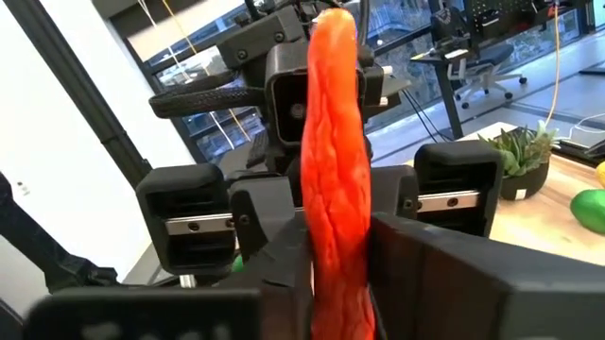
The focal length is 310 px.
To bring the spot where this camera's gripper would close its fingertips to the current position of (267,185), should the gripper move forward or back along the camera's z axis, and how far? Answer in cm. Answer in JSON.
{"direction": "forward", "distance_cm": 4.6}

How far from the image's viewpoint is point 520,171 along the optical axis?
1.503 feet

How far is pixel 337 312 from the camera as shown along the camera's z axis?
0.289ft

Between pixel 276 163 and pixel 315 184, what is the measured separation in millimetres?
85

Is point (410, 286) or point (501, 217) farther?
point (501, 217)

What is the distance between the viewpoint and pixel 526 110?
262.6 cm

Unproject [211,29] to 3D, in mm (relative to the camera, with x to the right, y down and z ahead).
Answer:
(-1036, -1492, 3242)

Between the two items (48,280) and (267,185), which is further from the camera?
(48,280)

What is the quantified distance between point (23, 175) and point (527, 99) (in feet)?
13.972

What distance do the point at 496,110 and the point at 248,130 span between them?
8.536 feet

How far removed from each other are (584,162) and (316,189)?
1.986 feet

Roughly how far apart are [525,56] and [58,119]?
4.589 metres

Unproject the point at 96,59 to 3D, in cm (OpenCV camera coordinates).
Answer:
(-204.3, -105.9, 292.1)

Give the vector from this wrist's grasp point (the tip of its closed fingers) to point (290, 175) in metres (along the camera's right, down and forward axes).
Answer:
(-0.020, -0.016, 0.054)

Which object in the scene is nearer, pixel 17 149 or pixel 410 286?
pixel 410 286

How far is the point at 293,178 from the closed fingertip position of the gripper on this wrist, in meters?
0.058

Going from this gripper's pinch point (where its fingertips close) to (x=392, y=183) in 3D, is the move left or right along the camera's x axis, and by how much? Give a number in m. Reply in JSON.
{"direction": "right", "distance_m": 0.026}

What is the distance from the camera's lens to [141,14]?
122.89 inches

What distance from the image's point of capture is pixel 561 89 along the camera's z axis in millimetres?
2712

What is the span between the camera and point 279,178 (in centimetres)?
15.8

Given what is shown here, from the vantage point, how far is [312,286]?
0.085 metres

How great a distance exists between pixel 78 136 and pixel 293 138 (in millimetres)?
3343

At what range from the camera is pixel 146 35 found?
10.501ft

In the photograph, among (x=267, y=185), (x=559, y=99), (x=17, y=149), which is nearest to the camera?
(x=267, y=185)

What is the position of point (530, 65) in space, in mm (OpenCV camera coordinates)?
(2451, -1148, 3338)

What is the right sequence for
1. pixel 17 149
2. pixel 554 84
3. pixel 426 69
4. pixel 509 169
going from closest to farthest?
pixel 509 169 < pixel 17 149 < pixel 554 84 < pixel 426 69

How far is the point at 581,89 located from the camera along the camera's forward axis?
8.391 feet
